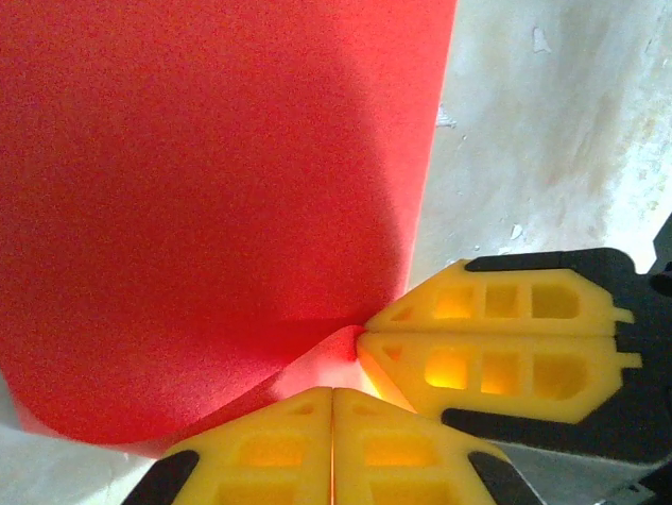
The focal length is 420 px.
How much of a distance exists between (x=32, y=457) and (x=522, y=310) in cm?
10.4

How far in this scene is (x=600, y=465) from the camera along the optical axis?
7.4 cm

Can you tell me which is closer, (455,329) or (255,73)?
(255,73)

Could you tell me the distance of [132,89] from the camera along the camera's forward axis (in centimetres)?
6.1

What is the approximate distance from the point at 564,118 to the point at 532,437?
13.6 cm

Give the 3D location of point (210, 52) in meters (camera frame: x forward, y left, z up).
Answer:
(0.067, 0.020, 0.032)

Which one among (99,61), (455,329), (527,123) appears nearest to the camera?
(99,61)

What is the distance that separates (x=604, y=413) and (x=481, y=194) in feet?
0.270

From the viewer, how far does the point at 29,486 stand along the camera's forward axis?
0.071 meters

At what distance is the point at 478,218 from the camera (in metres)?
0.148

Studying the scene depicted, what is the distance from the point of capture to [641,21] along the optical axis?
0.186 metres

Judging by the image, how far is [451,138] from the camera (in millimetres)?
120

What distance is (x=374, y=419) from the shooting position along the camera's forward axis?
0.075 metres

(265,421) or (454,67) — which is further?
(454,67)

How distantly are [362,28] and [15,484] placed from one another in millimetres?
106

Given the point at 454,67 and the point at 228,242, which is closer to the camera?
the point at 228,242

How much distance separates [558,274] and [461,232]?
4.3 cm

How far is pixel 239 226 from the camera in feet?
0.267

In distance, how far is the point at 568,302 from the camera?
0.101 meters

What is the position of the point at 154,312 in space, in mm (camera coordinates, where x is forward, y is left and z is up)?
(75, 33, -11)

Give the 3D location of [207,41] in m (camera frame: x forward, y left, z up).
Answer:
(0.066, 0.020, 0.033)

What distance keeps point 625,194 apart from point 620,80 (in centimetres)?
10.6

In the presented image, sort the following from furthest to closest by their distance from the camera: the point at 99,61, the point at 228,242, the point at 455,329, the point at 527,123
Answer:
the point at 527,123
the point at 455,329
the point at 228,242
the point at 99,61
